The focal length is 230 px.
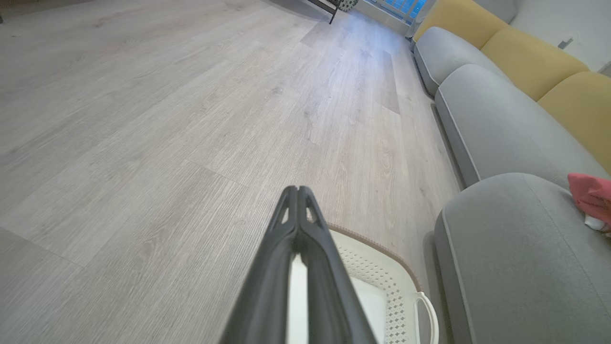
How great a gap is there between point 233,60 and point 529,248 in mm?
1163

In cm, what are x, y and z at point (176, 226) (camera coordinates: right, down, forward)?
(-27.4, 13.6, 50.2)

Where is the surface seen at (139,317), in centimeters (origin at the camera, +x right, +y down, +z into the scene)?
(-27.7, 26.1, 38.2)

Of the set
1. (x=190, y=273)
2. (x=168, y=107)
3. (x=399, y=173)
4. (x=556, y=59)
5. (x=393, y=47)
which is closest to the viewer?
(x=190, y=273)

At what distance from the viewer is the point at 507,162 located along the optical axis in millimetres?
844

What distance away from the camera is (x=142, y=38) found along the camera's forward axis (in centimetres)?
91.0

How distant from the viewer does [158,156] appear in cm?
59.7

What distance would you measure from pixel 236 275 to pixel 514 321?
0.535 metres

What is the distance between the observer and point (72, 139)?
0.540m

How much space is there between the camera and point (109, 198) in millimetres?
487

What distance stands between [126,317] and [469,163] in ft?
4.125

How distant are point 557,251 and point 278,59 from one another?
1.240 metres

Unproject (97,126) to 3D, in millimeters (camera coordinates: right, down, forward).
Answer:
(-534, -98, 589)

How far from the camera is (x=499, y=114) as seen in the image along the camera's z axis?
1.011m

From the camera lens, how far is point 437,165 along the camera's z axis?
112.2 centimetres

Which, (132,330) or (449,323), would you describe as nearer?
(132,330)

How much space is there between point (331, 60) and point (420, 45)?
4.513ft

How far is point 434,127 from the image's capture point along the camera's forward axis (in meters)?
1.421

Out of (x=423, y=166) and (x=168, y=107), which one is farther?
(x=423, y=166)

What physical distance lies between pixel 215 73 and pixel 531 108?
146.7 cm

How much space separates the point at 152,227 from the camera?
0.483 metres

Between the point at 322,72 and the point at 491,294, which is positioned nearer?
the point at 491,294

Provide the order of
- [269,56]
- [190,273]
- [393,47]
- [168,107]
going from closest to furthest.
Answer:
1. [190,273]
2. [168,107]
3. [269,56]
4. [393,47]
